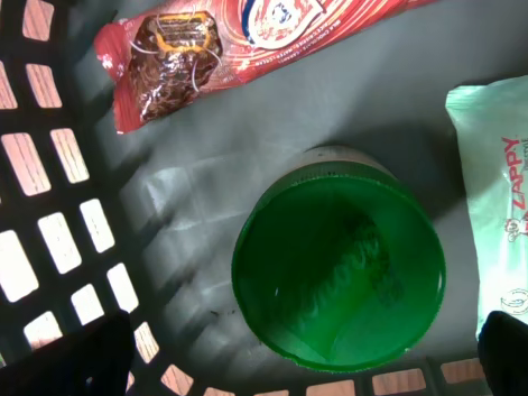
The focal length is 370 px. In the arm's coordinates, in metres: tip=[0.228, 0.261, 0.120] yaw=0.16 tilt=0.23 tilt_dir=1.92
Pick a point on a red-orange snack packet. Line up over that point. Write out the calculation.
Red-orange snack packet: pixel (182, 52)
Where the gripper would land: (302, 296)
Gap right in the image ≈ -0.057 m
Gap up in the image ≈ 0.083 m
Image right, in the arm's axes = (cos(yaw), sin(yaw)) = (cos(0.16), sin(0.16)) = (0.987, 0.159)
Image up, in the arm's axes = (-sin(yaw), cos(yaw)) = (-0.159, 0.987)
Move = gap right × image right + gap up × image up = -0.057 × (0.987, 0.159) + 0.083 × (-0.159, 0.987) = (-0.069, 0.073) m
Target = tip + move = (0.228, 0.261) + (-0.069, 0.073) = (0.159, 0.334) m
Length of the move = √((-0.069)² + 0.073²) = 0.100 m
Already lined up (within 0.02 m)? 0.100 ≥ 0.02, so no
